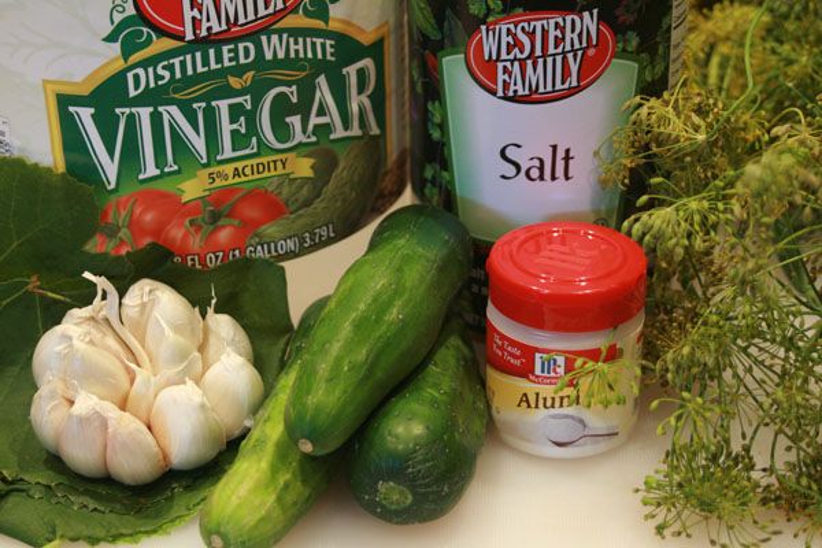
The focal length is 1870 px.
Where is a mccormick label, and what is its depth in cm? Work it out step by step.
Position in the image: (551, 404)
Endpoints: (485, 373), (633, 424)
Size in the image = √((633 − 485)² + (424 − 373)²) = 157 px
Actual size ≈ 4.7 cm
Depth = focal length × actual size / size in the image = 1870 × 4.7 / 157 = 56.0 cm
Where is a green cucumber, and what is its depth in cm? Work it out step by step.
Position in the image: (376, 324)
Endpoints: (299, 447), (447, 214)
Size in the image = √((447 − 299)² + (447 − 214)²) = 276 px
Actual size ≈ 8.1 cm
Depth = focal length × actual size / size in the image = 1870 × 8.1 / 276 = 54.9 cm
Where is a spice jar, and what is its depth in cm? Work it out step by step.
Position in the image: (563, 334)
Endpoints: (555, 455), (569, 222)
Size in the image = √((569 − 555)² + (455 − 222)²) = 233 px
Actual size ≈ 7.0 cm
Depth = focal length × actual size / size in the image = 1870 × 7.0 / 233 = 56.2 cm
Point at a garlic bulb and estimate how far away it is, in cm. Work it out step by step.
Position in the image: (143, 385)
Endpoints: (33, 399), (255, 371)
Size in the image = √((255 − 33)² + (399 − 371)²) = 224 px
Actual size ≈ 6.7 cm
Depth = focal length × actual size / size in the image = 1870 × 6.7 / 224 = 55.9 cm
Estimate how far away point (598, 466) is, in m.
0.577
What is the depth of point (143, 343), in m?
0.577
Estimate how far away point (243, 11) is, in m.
0.594
